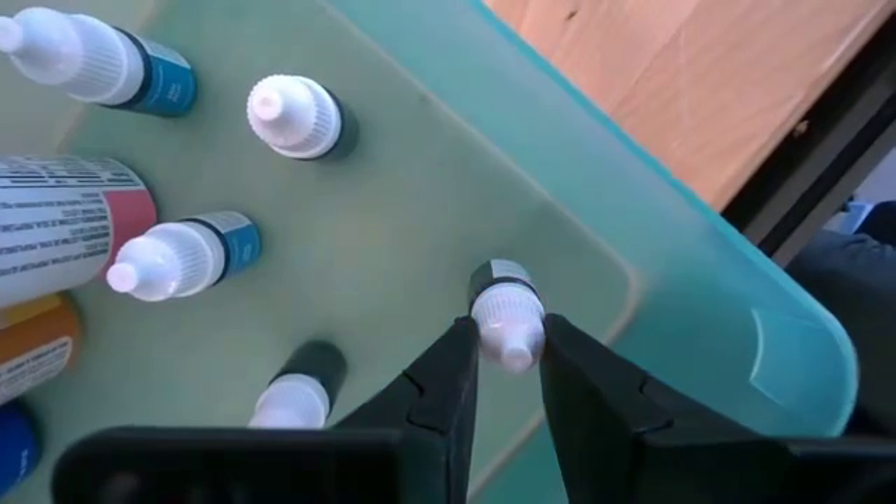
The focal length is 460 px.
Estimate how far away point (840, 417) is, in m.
0.08
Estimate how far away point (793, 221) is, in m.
0.14
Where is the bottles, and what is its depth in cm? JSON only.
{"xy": [293, 115], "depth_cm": 9.0}
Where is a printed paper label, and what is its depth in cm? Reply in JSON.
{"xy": [63, 217], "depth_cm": 9.9}
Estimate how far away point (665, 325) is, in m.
0.14
